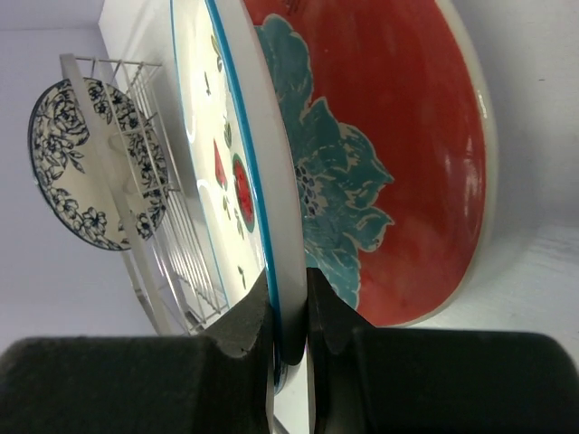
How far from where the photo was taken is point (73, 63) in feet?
1.267

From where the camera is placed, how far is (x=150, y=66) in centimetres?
51.5

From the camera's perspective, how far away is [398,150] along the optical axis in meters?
0.167

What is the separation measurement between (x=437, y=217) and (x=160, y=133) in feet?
1.650

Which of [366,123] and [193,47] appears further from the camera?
[193,47]

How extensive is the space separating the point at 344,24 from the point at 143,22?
1.397ft

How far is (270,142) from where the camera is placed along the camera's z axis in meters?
0.102

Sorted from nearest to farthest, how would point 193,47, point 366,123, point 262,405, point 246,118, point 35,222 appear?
point 262,405 < point 246,118 < point 366,123 < point 193,47 < point 35,222

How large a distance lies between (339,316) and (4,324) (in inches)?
38.80

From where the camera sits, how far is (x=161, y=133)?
55.6cm

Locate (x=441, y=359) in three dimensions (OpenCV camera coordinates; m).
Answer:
(0.014, 0.013, 0.033)

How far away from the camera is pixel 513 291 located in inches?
6.07

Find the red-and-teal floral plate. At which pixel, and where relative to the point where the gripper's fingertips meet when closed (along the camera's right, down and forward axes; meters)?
(389, 162), offset (0.048, -0.051, 0.024)

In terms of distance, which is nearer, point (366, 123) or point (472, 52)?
point (472, 52)

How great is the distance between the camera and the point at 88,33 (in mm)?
767

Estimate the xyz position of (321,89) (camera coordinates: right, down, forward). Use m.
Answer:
(0.015, -0.073, 0.198)

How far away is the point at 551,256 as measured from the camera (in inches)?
5.38
